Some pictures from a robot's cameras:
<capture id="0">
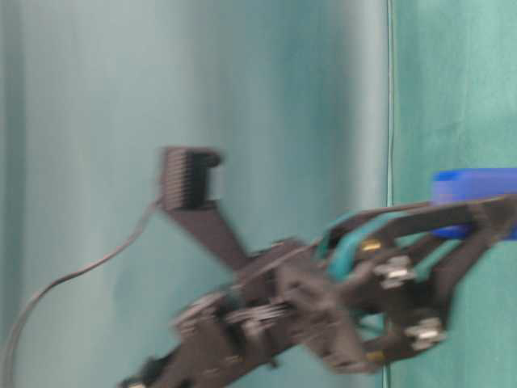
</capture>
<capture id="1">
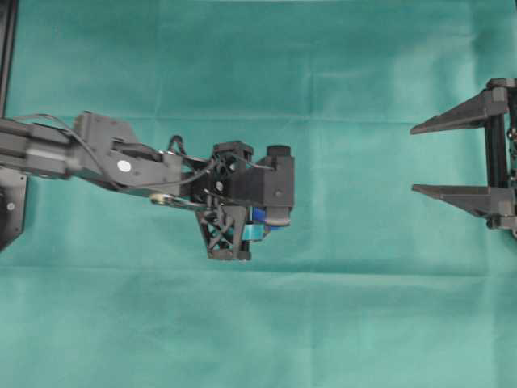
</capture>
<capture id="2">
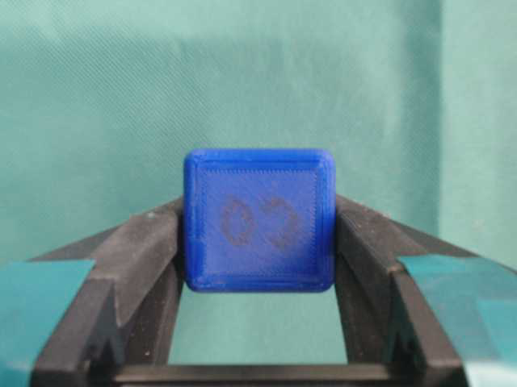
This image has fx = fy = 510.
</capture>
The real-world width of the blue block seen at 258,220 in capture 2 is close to 0.039m.
